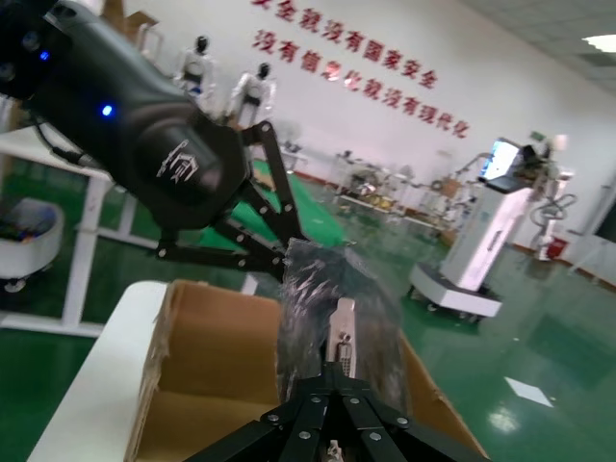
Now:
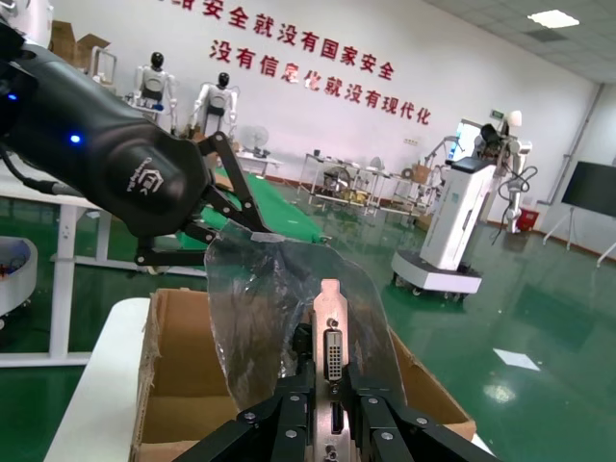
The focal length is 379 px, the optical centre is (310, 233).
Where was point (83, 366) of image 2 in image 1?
[93, 339]
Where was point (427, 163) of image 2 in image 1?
[458, 177]
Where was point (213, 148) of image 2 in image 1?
[257, 139]
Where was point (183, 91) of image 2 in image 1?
[223, 78]
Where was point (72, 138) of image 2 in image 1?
[104, 109]
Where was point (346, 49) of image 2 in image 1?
[389, 53]
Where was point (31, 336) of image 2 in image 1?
[46, 300]
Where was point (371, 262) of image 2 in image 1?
[388, 271]
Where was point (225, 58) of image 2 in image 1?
[268, 49]
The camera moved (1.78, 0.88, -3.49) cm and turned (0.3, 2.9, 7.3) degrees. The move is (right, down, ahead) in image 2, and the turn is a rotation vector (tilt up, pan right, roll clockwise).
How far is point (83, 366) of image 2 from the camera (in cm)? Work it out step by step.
Same point in image 1: (93, 339)
Lens distortion: small
Without the rotation = (93, 339) rotated by (-0.3, -2.9, -7.3) degrees = (82, 373)
Disparity in y = 373 - 366 = 7 px, too small to triangulate
Depth ≈ 150.3 cm
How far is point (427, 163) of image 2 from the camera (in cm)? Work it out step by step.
Same point in image 1: (458, 177)
Lens distortion: small
Without the rotation = (458, 177) rotated by (-0.3, -2.9, -7.3) degrees = (428, 163)
Disparity in x = 428 - 427 = 1 px, too small to triangulate
Depth ≈ 685.3 cm
